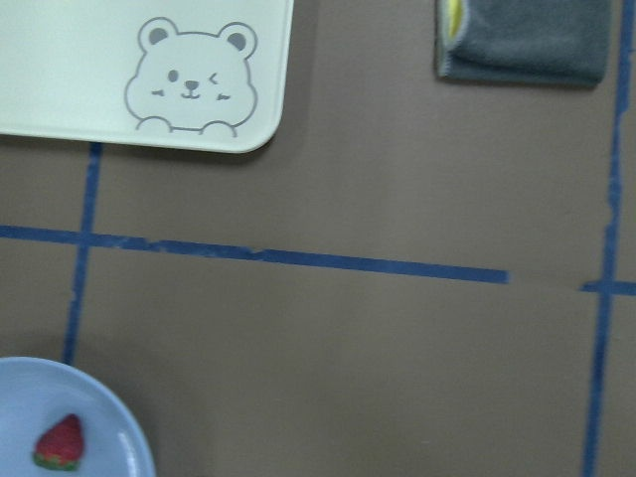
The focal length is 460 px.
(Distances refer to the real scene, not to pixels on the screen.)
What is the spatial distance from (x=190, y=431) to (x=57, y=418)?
100 mm

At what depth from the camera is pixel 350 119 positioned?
0.352 metres

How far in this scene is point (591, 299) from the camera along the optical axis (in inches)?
13.33

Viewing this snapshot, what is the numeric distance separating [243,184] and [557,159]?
237mm

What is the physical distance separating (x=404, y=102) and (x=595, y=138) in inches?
5.72

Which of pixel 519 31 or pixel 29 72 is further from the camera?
pixel 29 72

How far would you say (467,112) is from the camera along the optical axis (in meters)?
0.348

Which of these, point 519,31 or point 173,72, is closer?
point 519,31

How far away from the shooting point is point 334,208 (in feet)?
1.144

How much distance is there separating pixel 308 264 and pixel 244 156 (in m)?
0.096

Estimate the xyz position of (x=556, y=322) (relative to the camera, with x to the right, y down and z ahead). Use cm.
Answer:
(17.5, 6.3, 33.9)

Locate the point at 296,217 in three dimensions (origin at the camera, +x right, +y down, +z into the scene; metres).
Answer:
(-0.017, -0.015, 0.349)

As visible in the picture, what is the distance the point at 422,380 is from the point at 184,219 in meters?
0.216

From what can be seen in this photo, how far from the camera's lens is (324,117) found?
1.156 ft

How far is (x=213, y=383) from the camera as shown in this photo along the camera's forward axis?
34.5 cm

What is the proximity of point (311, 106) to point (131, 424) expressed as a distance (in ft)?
0.867

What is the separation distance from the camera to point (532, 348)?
338 mm

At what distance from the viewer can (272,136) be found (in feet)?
1.158

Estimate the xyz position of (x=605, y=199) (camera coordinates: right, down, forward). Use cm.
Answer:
(21.3, -2.8, 34.2)

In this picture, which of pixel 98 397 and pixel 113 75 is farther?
pixel 113 75

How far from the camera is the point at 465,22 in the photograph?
32.9 centimetres
